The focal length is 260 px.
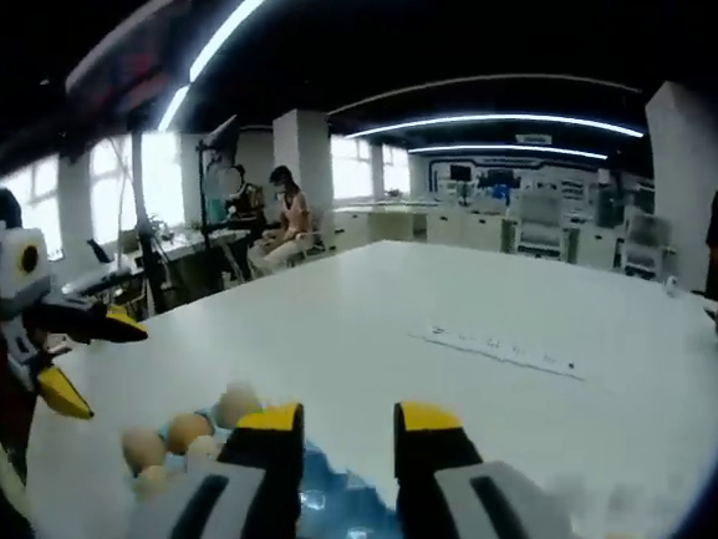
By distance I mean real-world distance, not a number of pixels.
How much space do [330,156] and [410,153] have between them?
274.9 centimetres

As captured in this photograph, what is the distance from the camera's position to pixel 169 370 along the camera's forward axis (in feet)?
0.899

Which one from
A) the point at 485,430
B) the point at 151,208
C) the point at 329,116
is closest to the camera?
the point at 485,430

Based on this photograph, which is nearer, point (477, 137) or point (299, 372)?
point (299, 372)

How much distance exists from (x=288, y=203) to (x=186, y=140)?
302.6 centimetres

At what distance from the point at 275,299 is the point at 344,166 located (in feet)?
18.096

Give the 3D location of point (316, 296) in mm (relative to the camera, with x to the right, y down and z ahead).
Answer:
(-85, 55, 518)

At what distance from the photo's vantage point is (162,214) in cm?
317.4

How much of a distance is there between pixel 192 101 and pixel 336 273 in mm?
3984

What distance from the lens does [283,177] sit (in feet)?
6.824

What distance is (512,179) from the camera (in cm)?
431.7

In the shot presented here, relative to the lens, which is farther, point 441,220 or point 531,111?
point 531,111

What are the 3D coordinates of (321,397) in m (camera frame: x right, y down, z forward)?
(-0.038, 0.131, 0.243)

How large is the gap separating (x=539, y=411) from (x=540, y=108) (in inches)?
199.88

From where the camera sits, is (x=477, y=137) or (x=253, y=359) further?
(x=477, y=137)

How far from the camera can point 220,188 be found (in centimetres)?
151.4

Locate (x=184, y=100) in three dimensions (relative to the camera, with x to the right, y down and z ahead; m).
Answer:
(-2.456, -2.496, 2.539)

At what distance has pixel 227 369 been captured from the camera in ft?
0.950

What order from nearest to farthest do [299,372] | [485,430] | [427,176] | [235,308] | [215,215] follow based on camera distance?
1. [485,430]
2. [299,372]
3. [235,308]
4. [215,215]
5. [427,176]

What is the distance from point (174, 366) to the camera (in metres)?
0.284

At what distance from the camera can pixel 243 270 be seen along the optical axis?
2.059 m

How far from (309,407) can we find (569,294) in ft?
1.773

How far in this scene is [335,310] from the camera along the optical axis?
0.448m
